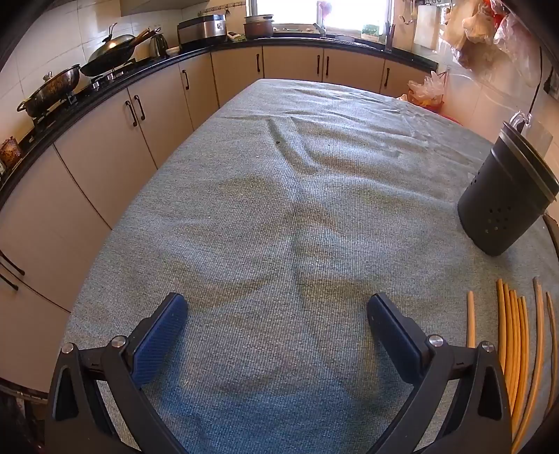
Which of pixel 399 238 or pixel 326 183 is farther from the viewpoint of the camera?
pixel 326 183

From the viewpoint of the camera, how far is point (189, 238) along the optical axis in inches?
5.36

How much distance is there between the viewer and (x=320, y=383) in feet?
0.28

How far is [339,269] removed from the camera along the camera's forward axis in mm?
123

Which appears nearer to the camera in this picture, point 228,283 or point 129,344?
point 129,344

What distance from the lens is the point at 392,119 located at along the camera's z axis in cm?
26.5

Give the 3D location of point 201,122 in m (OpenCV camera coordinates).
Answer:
(-0.487, -0.702, 1.179)

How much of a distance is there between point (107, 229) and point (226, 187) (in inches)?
32.05

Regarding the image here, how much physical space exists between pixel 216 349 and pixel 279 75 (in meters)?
1.43

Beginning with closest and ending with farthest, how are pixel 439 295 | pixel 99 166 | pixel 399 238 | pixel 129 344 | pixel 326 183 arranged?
pixel 129 344
pixel 439 295
pixel 399 238
pixel 326 183
pixel 99 166

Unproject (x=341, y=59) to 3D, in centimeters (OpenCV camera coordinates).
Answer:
(36.8, -100.1, 90.4)

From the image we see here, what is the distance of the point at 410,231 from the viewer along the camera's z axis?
140 millimetres

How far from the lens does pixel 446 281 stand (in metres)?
0.11

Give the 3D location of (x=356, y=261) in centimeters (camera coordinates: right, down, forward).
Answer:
(4.9, 1.8, 12.6)

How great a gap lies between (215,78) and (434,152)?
146.3cm

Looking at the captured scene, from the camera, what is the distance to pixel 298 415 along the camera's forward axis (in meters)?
0.08

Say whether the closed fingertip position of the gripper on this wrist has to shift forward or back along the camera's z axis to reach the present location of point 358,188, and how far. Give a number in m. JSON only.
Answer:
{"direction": "forward", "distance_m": 0.035}

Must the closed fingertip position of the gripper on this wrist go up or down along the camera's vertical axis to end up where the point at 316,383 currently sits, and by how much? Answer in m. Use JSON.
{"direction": "down", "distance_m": 0.040}

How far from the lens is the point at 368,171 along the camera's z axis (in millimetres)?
179

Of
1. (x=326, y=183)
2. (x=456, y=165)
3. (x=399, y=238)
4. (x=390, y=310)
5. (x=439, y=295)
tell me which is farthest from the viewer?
(x=456, y=165)

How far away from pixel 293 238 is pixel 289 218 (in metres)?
0.02

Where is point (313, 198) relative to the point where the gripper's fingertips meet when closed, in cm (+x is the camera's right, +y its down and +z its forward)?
(2.6, -6.0, 2.7)

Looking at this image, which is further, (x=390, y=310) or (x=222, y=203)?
(x=222, y=203)

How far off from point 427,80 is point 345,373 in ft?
4.25

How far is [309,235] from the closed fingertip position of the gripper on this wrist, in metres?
0.04

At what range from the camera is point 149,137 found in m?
0.79

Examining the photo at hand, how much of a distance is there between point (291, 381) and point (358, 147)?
21.6 cm
